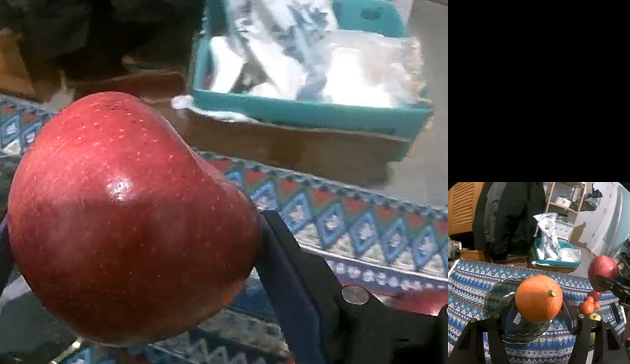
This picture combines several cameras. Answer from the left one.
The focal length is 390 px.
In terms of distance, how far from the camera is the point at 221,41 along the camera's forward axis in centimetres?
59.7

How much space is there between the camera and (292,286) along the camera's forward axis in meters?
0.089

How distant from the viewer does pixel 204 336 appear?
30.8 centimetres

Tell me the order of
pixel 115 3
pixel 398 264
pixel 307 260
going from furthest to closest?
pixel 115 3
pixel 398 264
pixel 307 260

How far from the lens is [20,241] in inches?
3.35

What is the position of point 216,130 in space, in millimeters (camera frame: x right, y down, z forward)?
(-12, -72, 554)

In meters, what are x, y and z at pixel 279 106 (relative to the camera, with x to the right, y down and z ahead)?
(0.073, -0.095, 0.501)

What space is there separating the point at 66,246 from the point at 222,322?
264mm

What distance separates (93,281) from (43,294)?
0.017 m

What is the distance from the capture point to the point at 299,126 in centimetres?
52.4

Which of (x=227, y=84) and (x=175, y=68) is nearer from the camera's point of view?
(x=227, y=84)

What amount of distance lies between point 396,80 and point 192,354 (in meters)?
0.434

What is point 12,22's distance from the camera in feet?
1.972

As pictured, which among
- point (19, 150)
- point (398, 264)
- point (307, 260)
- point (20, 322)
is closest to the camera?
point (307, 260)

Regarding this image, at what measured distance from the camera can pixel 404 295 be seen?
34.6 cm

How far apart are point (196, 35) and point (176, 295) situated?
0.583 m

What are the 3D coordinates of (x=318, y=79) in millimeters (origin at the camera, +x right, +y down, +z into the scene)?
(139, -139, 532)

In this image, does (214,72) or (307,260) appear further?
(214,72)

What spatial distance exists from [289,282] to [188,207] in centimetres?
3.1

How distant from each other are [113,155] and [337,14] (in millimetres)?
669

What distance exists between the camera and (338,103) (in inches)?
20.27

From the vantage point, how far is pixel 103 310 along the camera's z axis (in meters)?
0.085
